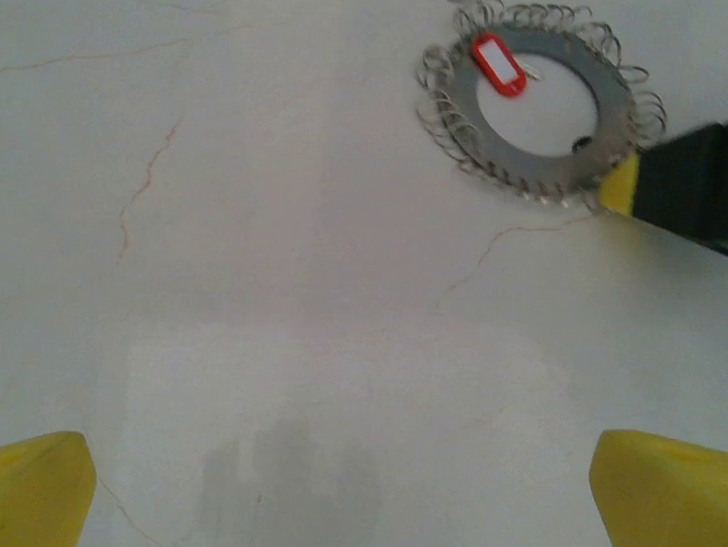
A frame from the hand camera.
**Question:** Suppose the gripper slides to the right. Is it moving toward the red-edged key? (yes/no)
**Answer:** yes

**Question:** What camera-frame translation would place the red-edged key seen at (492,55) exactly where the grey metal disc seen at (552,176) is (left/right, up/down, forward/back)? No need to be exact.
**Answer:** right: 31 mm; down: 88 mm; back: 24 mm

